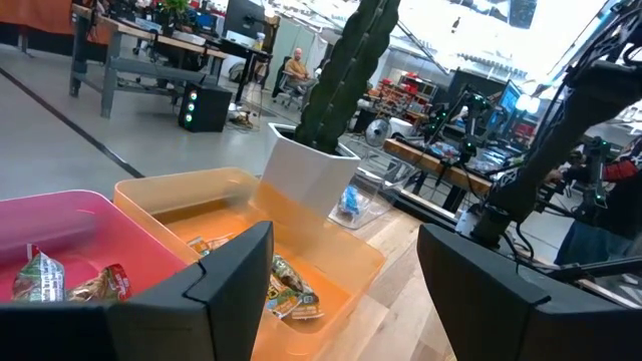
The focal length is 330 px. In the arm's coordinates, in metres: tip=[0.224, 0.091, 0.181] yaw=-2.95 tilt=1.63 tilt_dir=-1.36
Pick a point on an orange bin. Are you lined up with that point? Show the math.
Orange bin: pixel (206, 204)
Spot straight below the gripper: below the image
Error right in the image ≈ -0.129 m
Error up in the image ≈ 0.328 m
Image right, in the arm's axes = (cos(yaw), sin(yaw)) = (cos(-2.95), sin(-2.95)) = (-0.982, -0.190)
Image up, in the arm's axes = (-sin(yaw), cos(yaw)) = (0.190, -0.982)
Move = error right × image right + error up × image up = -0.129 × (-0.982, -0.190) + 0.328 × (0.190, -0.982) = (0.189, -0.298) m
New position = tip + move = (0.224, 0.091) + (0.189, -0.298) = (0.413, -0.207) m
Length of the move = √(0.189² + (-0.298)²) = 0.353 m
Lined up (within 0.02 m)? 0.353 ≥ 0.02, so no
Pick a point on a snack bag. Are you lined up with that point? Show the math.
Snack bag: pixel (38, 284)
Spot straight below the gripper: below the image
Error right in the image ≈ -0.171 m
Error up in the image ≈ 0.098 m
Image right, in the arm's axes = (cos(yaw), sin(yaw)) = (cos(-2.95), sin(-2.95)) = (-0.982, -0.190)
Image up, in the arm's axes = (-sin(yaw), cos(yaw)) = (0.190, -0.982)
Move = error right × image right + error up × image up = -0.171 × (-0.982, -0.190) + 0.098 × (0.190, -0.982) = (0.187, -0.064) m
New position = tip + move = (0.224, 0.091) + (0.187, -0.064) = (0.411, 0.027) m
Length of the move = √(0.187² + (-0.064)²) = 0.198 m
Lined up (within 0.02 m)? 0.198 ≥ 0.02, so no
